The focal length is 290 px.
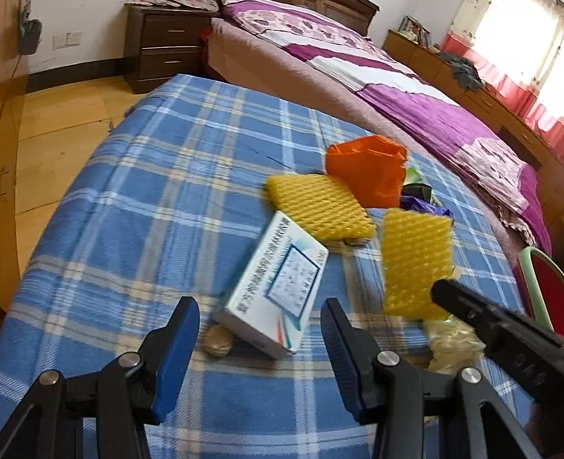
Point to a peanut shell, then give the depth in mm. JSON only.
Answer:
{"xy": [217, 342], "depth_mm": 152}

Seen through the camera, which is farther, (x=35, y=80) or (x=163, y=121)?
(x=35, y=80)

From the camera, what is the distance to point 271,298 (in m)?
0.164

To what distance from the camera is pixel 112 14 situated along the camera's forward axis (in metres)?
1.128

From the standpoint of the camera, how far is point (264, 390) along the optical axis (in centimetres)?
14.9

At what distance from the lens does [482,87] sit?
228.8 centimetres

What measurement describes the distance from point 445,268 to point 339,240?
0.323ft

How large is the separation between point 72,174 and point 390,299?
44.39 inches

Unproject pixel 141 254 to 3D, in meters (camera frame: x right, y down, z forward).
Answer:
(-0.094, 0.017, 0.177)

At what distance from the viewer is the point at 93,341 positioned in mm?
129

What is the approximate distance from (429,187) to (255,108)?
0.253 meters

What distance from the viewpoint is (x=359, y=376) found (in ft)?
0.235

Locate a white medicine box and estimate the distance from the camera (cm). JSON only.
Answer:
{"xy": [274, 283], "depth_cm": 17.0}

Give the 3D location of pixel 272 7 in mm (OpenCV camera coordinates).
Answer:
(-34, -1413, 1454)

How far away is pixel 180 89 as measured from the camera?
34.5 cm

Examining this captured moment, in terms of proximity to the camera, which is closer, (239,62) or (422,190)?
(422,190)

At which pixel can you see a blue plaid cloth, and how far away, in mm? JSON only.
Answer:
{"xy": [154, 219], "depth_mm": 199}

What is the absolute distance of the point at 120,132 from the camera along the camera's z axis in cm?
24.9

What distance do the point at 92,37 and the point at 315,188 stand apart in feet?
5.957

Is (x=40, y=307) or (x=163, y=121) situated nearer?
(x=40, y=307)
